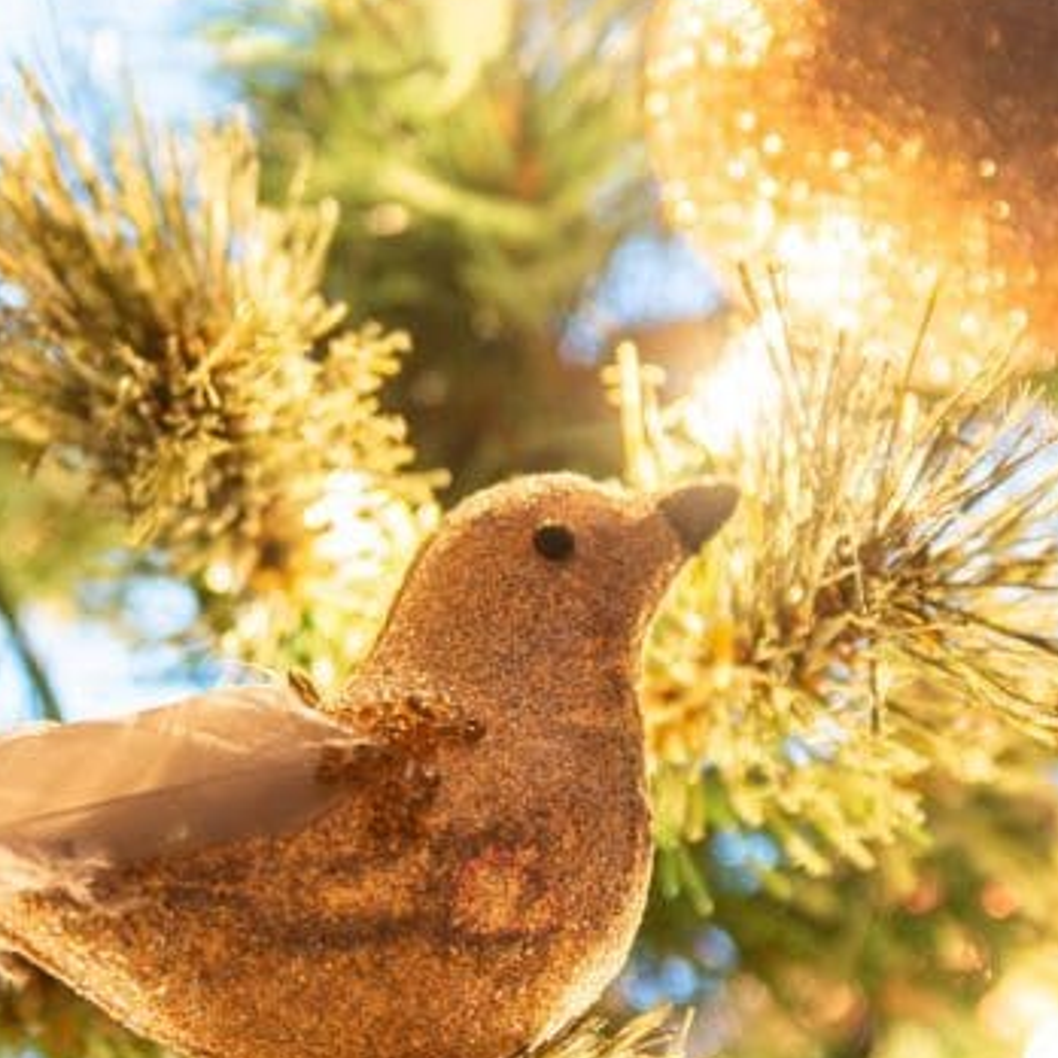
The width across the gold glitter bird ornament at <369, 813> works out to 0.050 m.
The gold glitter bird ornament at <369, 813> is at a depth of 0.507 m.
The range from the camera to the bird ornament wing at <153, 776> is 0.491 m.
